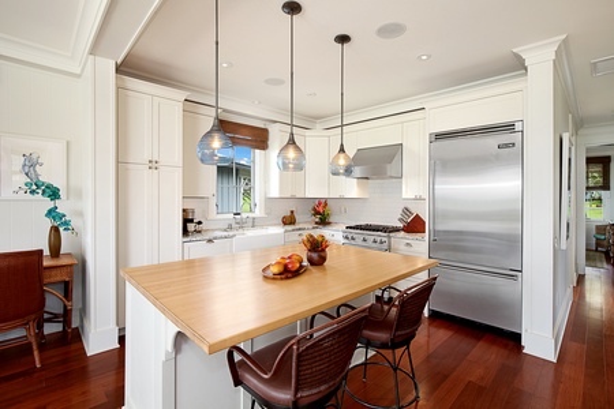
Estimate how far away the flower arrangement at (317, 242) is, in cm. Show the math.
Endpoints: (301, 241), (329, 243)
True size ≈ 20.5 cm
Apparent size = √((329 - 301)² + (243 - 241)²) = 28 px
Focal length ≈ 310 px
Depth = focal length · true size / apparent size = 310 · 20.5 / 28 = 227.0 cm
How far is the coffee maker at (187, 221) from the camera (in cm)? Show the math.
Endpoints: (186, 208), (186, 235)
True size ≈ 33.8 cm
Apparent size = 235 - 208 = 27 px
Depth = focal length · true size / apparent size = 310 · 33.8 / 27 = 388.1 cm
